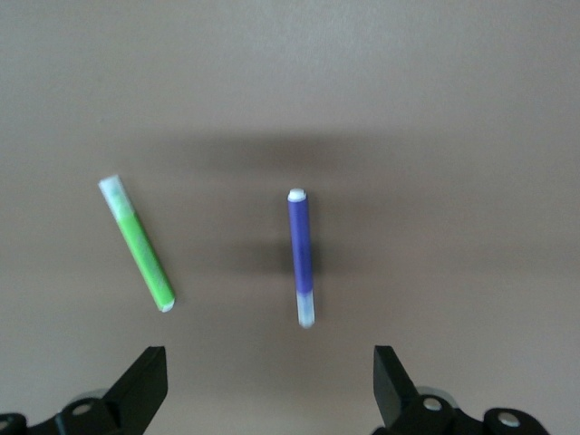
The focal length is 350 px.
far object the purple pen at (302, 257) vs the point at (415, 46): The purple pen at (302, 257).
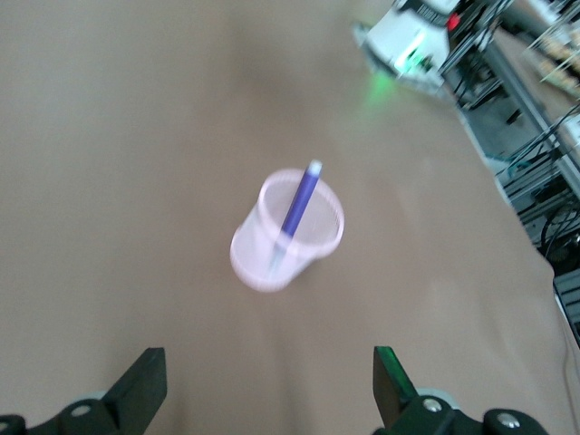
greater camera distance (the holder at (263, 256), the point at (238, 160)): The point at (238, 160).
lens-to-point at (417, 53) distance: 31.9 inches.
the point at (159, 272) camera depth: 13.3 inches.
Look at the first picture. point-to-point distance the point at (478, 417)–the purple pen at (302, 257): 11.0 inches.
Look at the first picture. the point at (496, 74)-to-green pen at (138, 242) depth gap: 2.1 inches.
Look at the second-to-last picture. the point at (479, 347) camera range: 13.7 inches.
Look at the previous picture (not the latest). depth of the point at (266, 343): 13.9 inches.
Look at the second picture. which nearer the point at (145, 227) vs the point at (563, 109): The point at (145, 227).
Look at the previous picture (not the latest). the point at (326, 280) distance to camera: 12.7 inches.
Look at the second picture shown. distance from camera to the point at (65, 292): 11.6 inches.
